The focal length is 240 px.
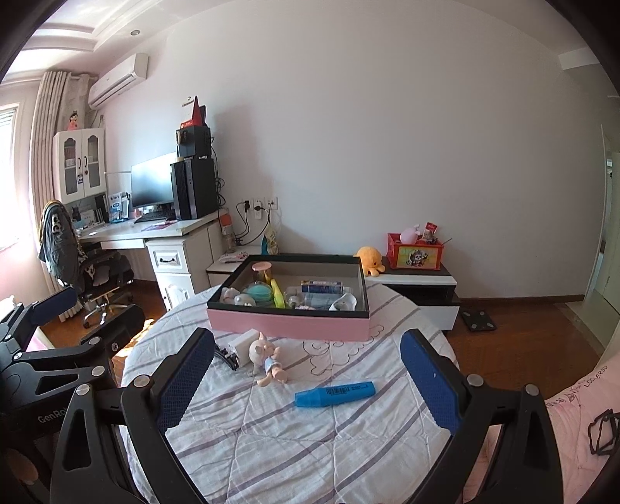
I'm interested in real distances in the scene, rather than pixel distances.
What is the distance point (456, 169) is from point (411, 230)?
57.5 cm

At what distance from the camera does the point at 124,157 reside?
158.5cm

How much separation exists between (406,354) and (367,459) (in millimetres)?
186

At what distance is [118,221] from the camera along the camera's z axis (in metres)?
1.72

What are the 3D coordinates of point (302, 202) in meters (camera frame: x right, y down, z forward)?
(-0.021, -0.418, 1.541)

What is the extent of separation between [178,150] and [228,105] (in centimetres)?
49.8

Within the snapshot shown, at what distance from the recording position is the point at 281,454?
20.1cm

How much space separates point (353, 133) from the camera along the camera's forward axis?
132.6cm

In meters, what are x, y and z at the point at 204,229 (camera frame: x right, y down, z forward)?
(-0.614, -0.218, 1.356)

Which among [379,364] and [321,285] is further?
[321,285]

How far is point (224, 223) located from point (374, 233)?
1.01 metres

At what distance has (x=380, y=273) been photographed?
1.33 metres

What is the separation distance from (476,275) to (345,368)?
1762 mm

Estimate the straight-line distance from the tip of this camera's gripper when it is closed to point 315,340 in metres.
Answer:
0.28

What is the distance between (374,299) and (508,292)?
1.93 metres

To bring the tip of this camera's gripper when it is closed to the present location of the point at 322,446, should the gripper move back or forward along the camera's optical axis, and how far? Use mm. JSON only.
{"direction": "forward", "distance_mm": 82}

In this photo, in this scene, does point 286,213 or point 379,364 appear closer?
point 379,364

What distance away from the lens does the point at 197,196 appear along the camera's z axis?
1312 millimetres

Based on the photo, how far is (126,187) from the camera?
1.71 meters

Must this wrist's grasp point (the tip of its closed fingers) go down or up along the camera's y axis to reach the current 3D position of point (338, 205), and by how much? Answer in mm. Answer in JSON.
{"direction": "up", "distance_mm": 429}

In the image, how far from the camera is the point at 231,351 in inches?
13.24

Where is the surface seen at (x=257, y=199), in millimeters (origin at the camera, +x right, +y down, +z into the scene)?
(-332, -455, 1573)

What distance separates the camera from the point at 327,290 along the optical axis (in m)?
0.46

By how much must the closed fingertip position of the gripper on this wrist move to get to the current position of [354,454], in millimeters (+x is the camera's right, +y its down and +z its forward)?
(53, 170, 67)

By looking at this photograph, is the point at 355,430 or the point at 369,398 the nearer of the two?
the point at 355,430

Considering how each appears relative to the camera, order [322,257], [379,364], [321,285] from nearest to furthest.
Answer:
[379,364]
[321,285]
[322,257]

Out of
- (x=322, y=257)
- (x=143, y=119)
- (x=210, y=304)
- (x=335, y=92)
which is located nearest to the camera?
(x=210, y=304)
